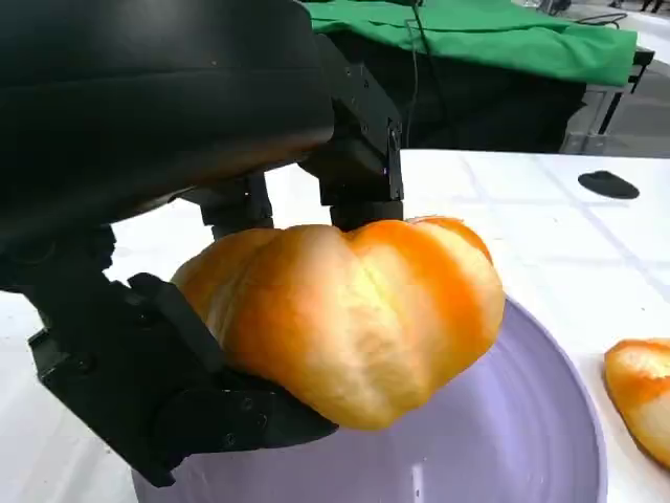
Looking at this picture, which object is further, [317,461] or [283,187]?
[283,187]

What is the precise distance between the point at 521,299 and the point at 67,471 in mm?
268

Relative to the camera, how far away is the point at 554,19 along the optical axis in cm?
66.7

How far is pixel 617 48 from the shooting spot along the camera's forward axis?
59.1 centimetres

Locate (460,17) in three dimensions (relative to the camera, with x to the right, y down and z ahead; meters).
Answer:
(0.197, -0.391, 0.674)

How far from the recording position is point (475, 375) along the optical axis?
21.3 cm

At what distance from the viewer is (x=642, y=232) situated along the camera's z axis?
36.3 centimetres

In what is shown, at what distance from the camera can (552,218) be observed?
1.224ft

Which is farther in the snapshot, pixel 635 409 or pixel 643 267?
pixel 643 267

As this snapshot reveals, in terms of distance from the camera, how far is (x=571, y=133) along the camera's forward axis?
687 millimetres

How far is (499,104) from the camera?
64.8 cm

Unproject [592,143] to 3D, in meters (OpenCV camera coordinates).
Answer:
(0.431, -0.190, 0.701)

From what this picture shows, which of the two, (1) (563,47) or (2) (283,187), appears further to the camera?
(1) (563,47)

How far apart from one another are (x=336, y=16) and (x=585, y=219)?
0.46 metres

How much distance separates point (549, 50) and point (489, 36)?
3.57 inches

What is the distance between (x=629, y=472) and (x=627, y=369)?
4.7 cm

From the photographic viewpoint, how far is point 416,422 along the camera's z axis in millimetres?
196
